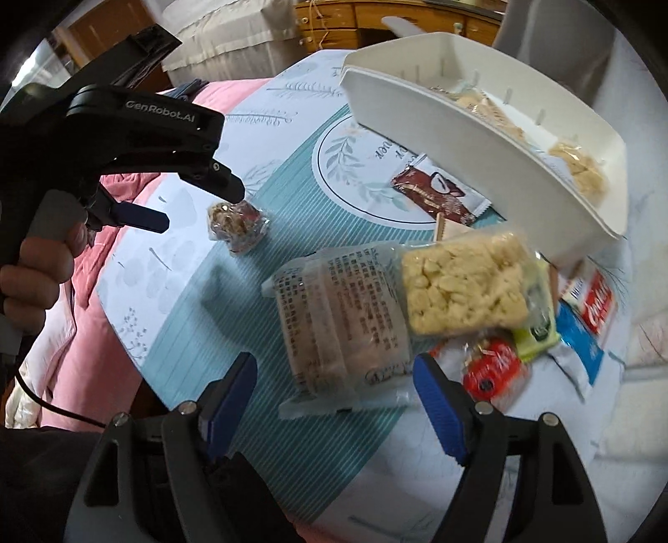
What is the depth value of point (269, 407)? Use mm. ~185 millimetres.
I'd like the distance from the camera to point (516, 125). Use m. ~0.233 metres.
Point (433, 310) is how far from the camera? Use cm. ~15.7 centimetres.
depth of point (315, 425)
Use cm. ~17.4 centimetres.
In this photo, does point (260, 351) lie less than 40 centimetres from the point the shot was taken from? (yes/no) Yes.
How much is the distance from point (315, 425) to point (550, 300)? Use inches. ~7.9 inches.
